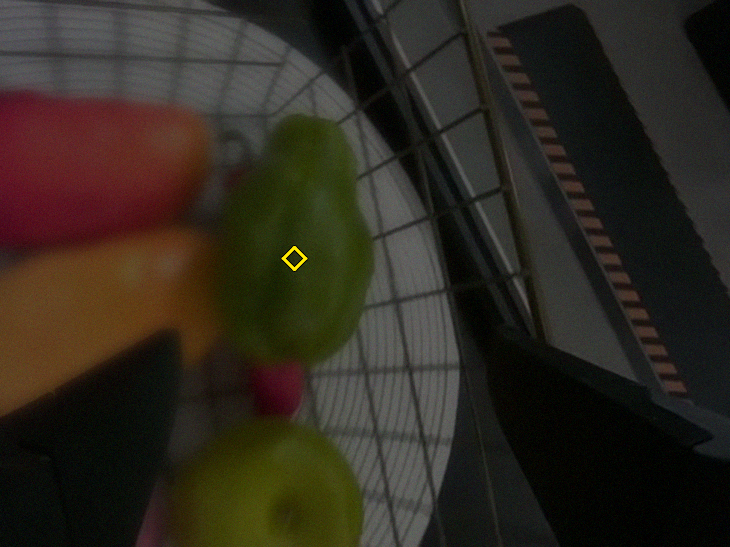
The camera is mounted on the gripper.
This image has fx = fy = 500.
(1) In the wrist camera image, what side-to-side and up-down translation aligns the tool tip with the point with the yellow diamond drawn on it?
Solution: 0.012 m left, 0.000 m up
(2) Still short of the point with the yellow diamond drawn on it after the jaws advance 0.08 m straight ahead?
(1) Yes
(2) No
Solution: (2)
